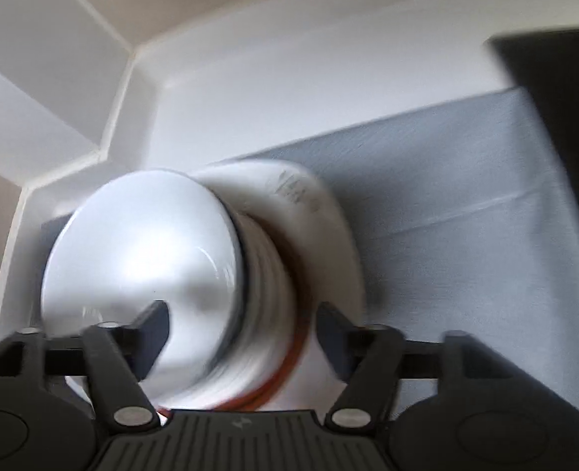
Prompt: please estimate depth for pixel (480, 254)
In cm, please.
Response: Around 21cm.

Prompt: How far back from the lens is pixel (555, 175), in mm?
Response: It's 202mm away.

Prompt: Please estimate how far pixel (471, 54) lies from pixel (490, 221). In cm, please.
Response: Straight line: 16cm.

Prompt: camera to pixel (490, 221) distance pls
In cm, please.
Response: About 22cm from the camera.

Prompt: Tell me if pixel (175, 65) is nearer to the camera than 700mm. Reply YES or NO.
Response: YES

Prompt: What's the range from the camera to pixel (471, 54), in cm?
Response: The camera is 27cm from pixel (471, 54).

